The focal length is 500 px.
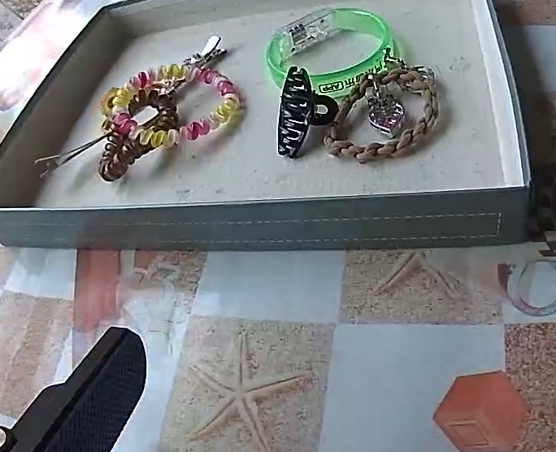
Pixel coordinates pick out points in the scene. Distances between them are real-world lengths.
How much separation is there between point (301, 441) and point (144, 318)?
0.299 ft

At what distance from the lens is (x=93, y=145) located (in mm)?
303

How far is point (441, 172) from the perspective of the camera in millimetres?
215

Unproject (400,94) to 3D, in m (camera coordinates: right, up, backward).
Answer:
(0.063, 0.068, -0.249)

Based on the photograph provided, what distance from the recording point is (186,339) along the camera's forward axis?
0.673ft

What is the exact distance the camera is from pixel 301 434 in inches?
6.64

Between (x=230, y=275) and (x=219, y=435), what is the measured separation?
0.071 m

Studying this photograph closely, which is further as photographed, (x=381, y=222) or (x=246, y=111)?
(x=246, y=111)

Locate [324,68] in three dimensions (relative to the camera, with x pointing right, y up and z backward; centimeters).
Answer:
(2.6, 9.2, -28.1)

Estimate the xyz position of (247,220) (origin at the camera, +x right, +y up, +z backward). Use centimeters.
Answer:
(-1.2, 0.2, -20.0)

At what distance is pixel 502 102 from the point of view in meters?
0.209

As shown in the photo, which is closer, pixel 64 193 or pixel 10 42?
pixel 64 193

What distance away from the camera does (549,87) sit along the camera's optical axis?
23.0 cm

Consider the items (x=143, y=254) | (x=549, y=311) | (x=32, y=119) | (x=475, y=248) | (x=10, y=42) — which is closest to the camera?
(x=549, y=311)

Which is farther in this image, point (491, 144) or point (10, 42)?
point (10, 42)

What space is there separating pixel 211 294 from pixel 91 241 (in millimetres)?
75

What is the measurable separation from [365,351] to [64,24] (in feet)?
1.410

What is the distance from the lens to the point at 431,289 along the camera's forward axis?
187 millimetres

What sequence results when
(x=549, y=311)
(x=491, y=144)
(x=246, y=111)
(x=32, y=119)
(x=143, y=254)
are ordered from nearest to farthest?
1. (x=549, y=311)
2. (x=491, y=144)
3. (x=143, y=254)
4. (x=246, y=111)
5. (x=32, y=119)

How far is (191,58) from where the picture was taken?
308 millimetres

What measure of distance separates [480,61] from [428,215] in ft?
0.426

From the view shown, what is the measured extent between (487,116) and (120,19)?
298mm

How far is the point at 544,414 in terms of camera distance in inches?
5.72
